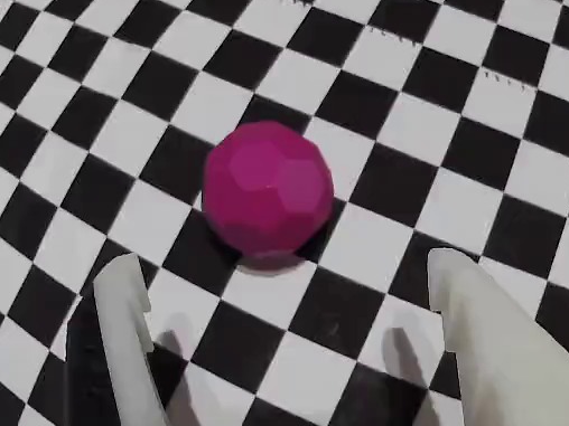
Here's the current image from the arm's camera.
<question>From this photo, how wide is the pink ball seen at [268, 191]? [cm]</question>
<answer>3.2</answer>
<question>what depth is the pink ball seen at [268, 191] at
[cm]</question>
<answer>13.9</answer>
